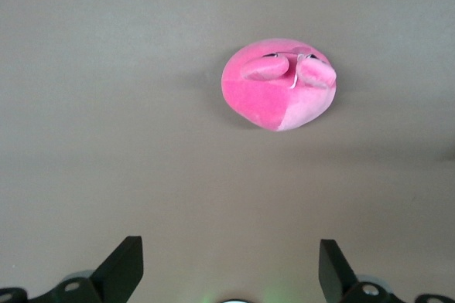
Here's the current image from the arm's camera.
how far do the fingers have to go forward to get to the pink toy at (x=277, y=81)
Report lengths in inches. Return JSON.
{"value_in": 9.9}
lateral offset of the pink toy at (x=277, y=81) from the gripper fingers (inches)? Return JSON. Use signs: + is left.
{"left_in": -1.8}
